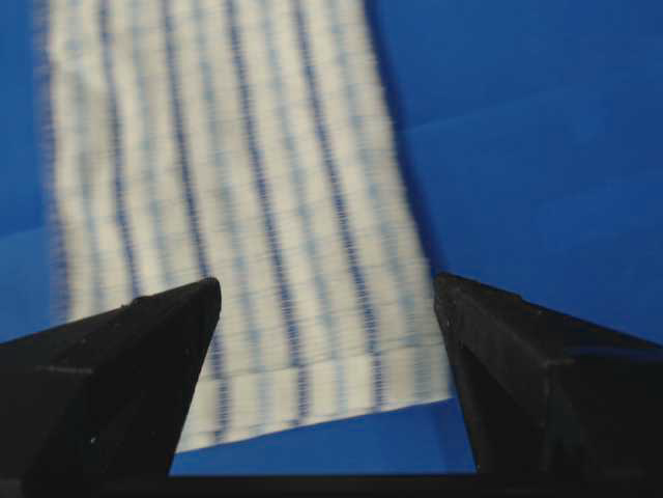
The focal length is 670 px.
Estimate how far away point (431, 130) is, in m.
0.24
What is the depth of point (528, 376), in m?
0.09
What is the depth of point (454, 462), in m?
0.21
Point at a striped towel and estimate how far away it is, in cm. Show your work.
Position in the image: (220, 137)
Edge pixels: (53, 237), (397, 169)
Apparent size = sqrt((397 - 53)^2 + (237 - 169)^2) = 351 px
True size ≈ 13.3 cm
Distance = focal length * true size / apparent size = 670 * 13.3 / 351 = 25.4 cm
